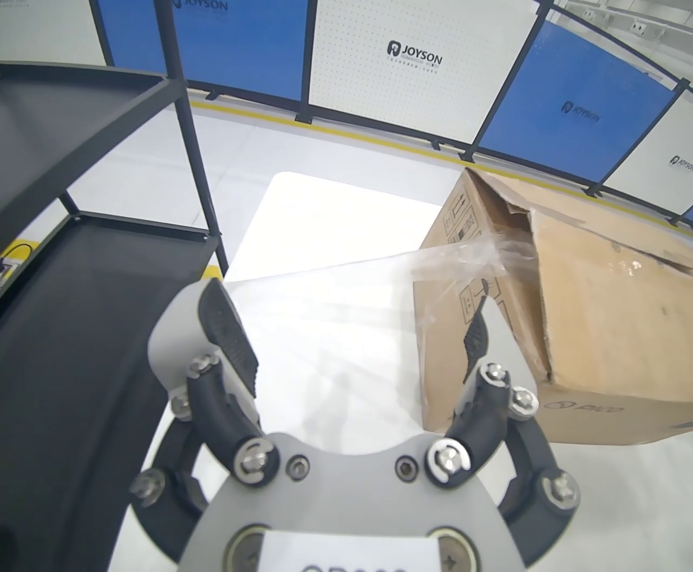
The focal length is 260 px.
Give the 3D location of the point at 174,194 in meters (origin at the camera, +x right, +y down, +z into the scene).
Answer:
(-0.923, -0.472, 1.289)

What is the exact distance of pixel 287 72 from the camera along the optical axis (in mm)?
1853

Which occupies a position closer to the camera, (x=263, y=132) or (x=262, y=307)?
(x=262, y=307)

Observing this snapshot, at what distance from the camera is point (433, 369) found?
0.26 meters

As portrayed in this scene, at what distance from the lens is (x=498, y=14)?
154.6 centimetres

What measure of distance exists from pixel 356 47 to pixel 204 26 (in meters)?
1.04

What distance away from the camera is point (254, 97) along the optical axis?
197.6cm

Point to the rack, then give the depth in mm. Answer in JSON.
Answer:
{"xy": [81, 271], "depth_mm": 539}

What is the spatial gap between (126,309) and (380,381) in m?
0.56

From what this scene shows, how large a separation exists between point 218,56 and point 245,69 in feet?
0.63

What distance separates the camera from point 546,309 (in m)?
0.15

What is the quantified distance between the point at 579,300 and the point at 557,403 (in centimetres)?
6.6

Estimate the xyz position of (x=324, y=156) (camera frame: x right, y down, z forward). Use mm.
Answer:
(-211, -924, 1834)

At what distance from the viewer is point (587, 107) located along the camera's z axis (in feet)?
6.39

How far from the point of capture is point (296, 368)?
275mm

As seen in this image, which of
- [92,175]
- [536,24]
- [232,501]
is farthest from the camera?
[536,24]

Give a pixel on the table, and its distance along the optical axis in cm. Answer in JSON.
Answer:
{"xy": [326, 217], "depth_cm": 43.1}

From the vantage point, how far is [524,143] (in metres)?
2.22

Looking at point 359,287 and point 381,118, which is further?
point 381,118

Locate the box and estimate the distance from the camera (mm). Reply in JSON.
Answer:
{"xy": [596, 325], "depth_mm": 153}
